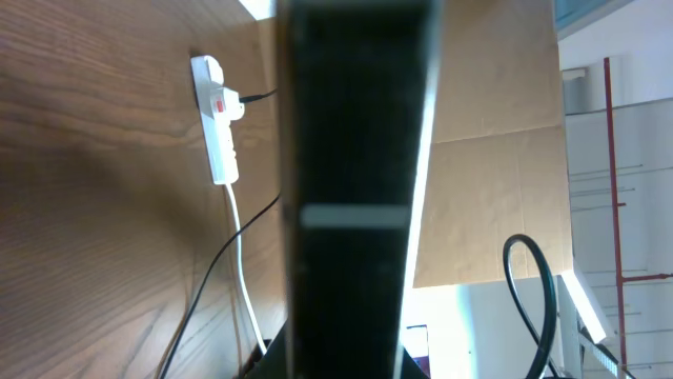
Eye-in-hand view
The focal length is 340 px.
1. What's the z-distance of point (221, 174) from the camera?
0.558 m
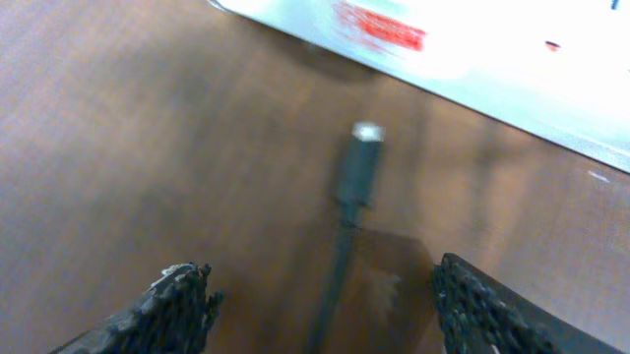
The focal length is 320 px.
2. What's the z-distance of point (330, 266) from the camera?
0.106 m
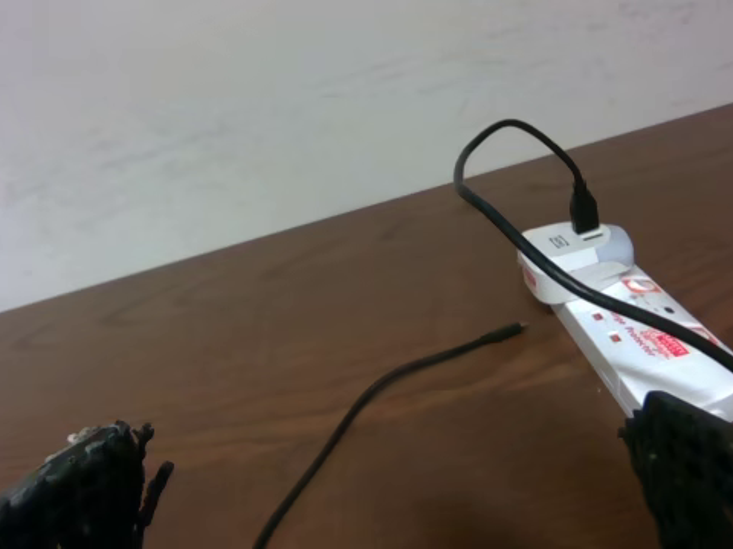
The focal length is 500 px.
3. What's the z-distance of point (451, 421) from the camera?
0.302 m
